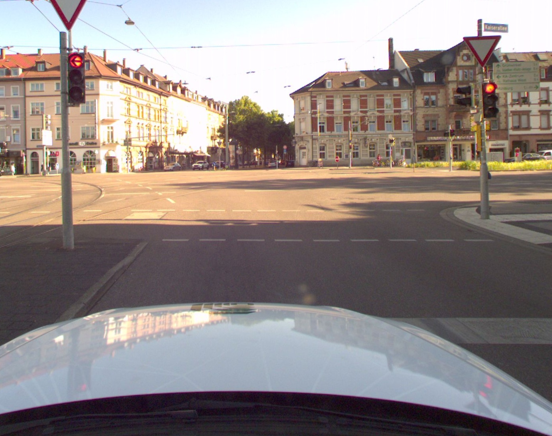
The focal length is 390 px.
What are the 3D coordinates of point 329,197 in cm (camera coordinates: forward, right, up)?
(1441, 184, 79)

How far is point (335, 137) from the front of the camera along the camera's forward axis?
2294 inches

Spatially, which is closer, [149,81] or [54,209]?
[54,209]

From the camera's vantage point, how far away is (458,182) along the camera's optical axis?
2109 cm

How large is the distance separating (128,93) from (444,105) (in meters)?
48.1

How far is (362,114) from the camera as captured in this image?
5814cm

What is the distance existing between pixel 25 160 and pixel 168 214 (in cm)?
5559

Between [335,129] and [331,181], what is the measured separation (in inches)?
1506

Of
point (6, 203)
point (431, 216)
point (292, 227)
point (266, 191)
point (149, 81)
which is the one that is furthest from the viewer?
point (149, 81)

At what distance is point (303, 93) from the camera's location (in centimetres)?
5745

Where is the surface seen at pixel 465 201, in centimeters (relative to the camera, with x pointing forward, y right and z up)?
(1354, 594, 64)

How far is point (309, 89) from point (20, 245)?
54225mm

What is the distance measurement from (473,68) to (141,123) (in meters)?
53.3

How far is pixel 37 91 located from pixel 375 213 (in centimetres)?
5833

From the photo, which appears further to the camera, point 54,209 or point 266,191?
point 266,191

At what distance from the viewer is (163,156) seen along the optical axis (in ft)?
232

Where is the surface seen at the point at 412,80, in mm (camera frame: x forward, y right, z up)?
(58864, 20005, 20300)

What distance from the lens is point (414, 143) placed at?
60.0m

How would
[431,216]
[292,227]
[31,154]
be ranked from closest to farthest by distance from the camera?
[292,227] < [431,216] < [31,154]

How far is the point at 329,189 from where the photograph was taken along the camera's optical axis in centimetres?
1754

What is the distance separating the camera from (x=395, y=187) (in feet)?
59.4

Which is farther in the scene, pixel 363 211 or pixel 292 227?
pixel 363 211

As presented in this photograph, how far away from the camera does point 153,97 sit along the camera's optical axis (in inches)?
2604
